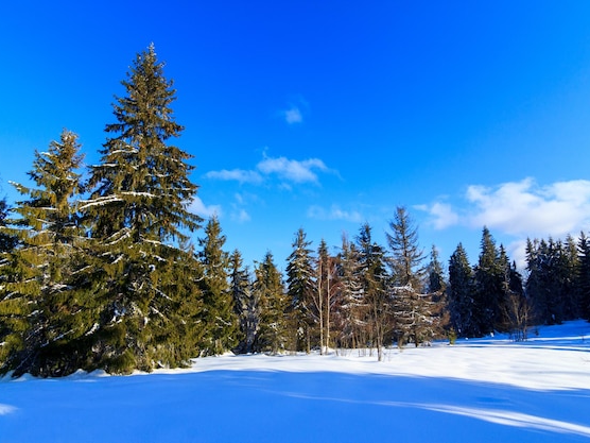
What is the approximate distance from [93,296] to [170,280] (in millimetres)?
2507

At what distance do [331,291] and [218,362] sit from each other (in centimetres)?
1148

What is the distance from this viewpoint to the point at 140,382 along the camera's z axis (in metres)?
6.87

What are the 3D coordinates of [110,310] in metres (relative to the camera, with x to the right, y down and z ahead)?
(-6.35, 3.08, 11.22)

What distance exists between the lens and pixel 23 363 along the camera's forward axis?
11039 millimetres

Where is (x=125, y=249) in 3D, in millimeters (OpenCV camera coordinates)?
(-5776, 944, 11117)

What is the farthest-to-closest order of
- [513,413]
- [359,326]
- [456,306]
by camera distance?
[456,306] > [359,326] > [513,413]

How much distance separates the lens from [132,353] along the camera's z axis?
10779 millimetres

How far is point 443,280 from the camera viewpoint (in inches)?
1984

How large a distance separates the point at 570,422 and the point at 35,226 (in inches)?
615

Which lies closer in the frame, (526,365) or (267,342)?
(526,365)

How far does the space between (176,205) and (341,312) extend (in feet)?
59.8

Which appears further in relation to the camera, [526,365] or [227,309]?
[227,309]

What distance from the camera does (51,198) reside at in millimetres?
12779

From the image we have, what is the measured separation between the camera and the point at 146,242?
458 inches

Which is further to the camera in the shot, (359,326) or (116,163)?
(359,326)

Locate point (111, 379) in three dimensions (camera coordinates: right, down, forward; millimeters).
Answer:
(-4537, 3916, 8060)

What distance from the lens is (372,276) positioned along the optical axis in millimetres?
30565

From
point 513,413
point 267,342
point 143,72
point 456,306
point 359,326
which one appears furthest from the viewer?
point 456,306

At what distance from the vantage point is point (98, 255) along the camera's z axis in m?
11.3

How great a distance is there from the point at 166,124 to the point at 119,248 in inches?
218

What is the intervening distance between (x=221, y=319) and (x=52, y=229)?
512 inches

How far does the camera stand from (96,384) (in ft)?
23.2
